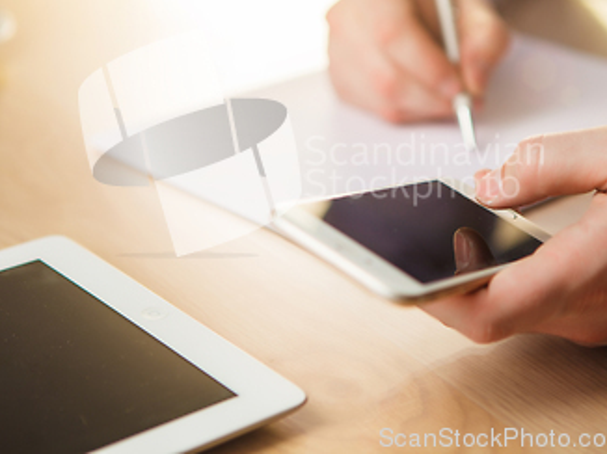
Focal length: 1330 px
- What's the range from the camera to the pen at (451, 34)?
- About 733 millimeters
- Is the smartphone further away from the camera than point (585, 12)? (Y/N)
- N
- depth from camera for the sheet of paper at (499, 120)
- About 690 millimeters
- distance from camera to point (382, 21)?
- About 728 millimeters
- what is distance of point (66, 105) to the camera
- About 718 millimeters
